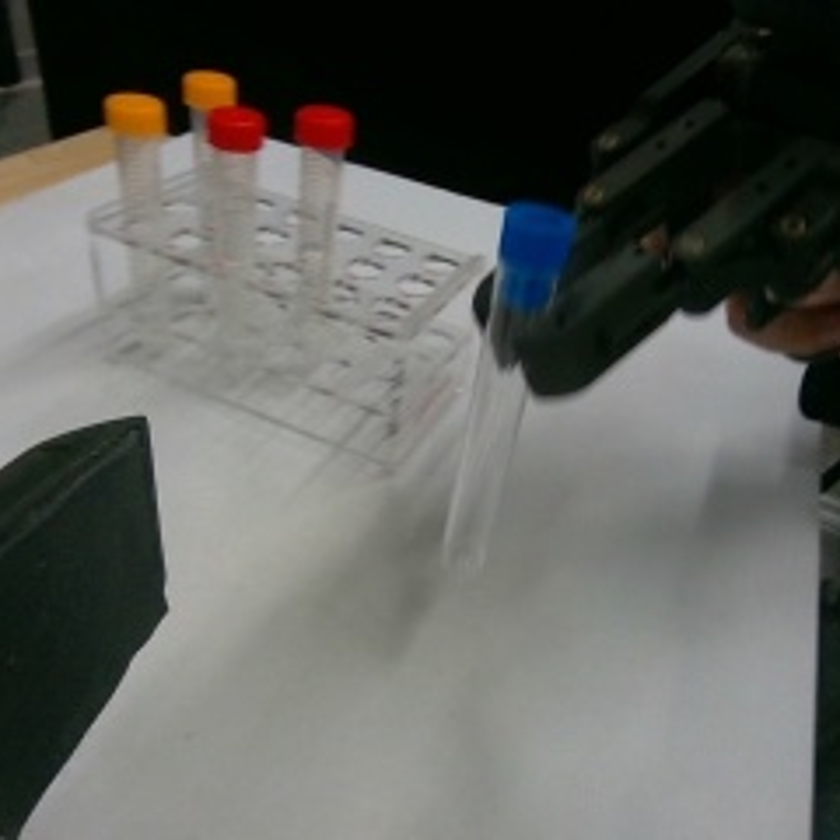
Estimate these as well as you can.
- So that the arms' paths don't cross, which object should the right-hand arm in the image handle, the red cap near <323, 124> or the blue cap near <537, 239>?
- The blue cap
- If I crop a thin strip at a time from the left side, which of the blue cap near <537, 239> or the red cap near <323, 124> stays in the picture longer?
- The blue cap
